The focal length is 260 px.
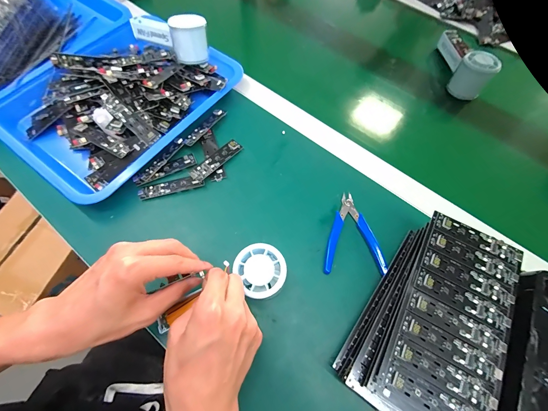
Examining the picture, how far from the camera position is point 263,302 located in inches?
12.82

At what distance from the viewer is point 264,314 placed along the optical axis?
318 mm

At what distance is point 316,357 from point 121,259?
0.231m

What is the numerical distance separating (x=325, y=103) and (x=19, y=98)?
1.313 m

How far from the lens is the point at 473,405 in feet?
0.768

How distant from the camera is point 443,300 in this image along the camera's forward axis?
0.270 meters

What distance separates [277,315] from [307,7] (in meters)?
1.310

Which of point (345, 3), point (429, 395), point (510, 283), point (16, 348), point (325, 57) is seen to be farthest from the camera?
point (325, 57)

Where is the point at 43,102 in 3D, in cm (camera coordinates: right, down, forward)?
(-37.0, -16.5, 42.4)

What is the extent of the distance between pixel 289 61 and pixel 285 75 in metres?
0.071

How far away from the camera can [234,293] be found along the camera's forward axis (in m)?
0.244

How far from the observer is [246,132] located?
0.431m

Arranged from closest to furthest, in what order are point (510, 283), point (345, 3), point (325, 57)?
point (510, 283)
point (345, 3)
point (325, 57)

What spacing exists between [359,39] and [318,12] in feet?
0.708

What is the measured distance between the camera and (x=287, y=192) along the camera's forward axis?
389 mm

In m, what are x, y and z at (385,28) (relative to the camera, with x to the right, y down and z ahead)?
(0.451, -0.718, 1.070)

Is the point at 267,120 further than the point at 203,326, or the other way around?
the point at 267,120

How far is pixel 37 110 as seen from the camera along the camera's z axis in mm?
423

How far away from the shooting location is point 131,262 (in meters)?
0.216

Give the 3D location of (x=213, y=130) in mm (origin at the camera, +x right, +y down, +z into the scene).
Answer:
(-98, -120, 424)

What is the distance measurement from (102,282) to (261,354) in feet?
0.607

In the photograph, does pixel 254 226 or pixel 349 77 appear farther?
pixel 349 77

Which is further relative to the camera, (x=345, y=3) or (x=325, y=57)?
(x=325, y=57)
